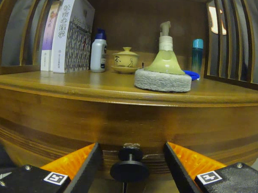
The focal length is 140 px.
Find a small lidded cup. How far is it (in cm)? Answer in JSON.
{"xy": [124, 60], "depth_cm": 35.9}
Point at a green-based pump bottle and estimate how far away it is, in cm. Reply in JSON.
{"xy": [166, 54], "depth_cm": 17.2}
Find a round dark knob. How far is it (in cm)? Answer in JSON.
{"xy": [129, 165], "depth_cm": 10.5}
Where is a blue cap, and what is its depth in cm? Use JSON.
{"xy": [101, 34], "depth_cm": 34.9}
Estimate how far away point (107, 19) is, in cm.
44.9
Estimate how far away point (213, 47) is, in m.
0.41
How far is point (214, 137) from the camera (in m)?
0.14
